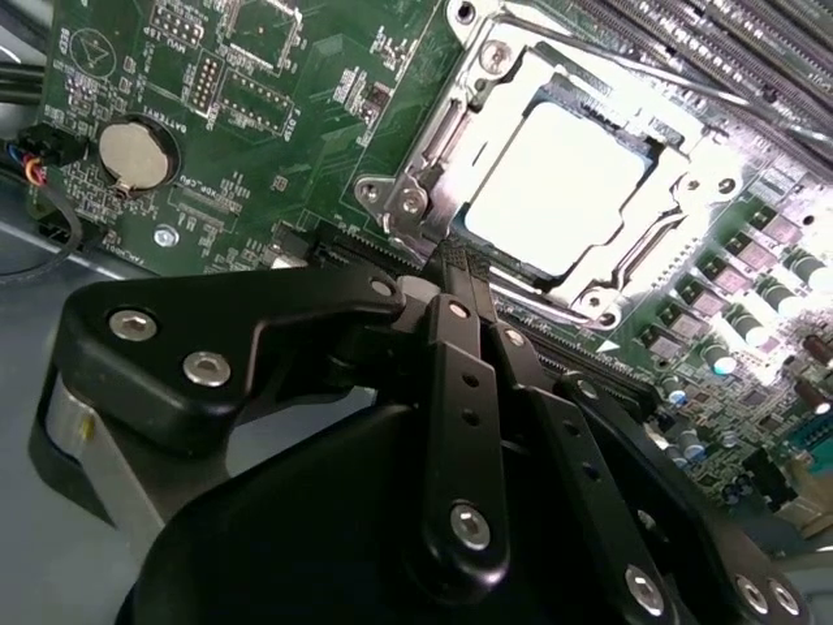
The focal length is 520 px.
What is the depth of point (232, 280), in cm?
9.1
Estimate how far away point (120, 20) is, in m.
0.14
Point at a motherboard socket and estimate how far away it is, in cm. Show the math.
Pixel: (572, 182)
Opposite edges: (502, 253), (626, 71)
Span in pixels = sqrt((626 - 502)^2 + (253 - 71)^2) = 220 px
Physical span ≈ 6.0 cm
Depth = focal length * physical span / span in pixels = 520 * 6.0 / 220 = 14.2 cm
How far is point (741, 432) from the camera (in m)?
0.21
